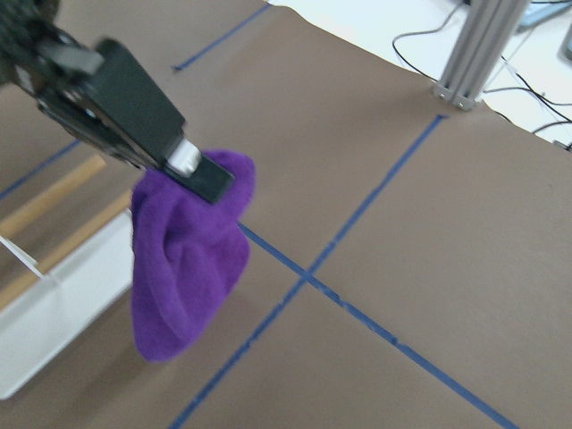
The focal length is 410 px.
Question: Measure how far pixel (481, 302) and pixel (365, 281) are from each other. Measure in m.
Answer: 0.139m

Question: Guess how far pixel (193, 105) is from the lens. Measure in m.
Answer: 0.656m

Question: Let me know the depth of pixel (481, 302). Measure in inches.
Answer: 19.4in

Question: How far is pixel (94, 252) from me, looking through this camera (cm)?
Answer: 52.2cm

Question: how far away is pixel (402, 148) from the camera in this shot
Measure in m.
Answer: 0.610m

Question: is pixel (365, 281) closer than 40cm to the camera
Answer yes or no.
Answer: no

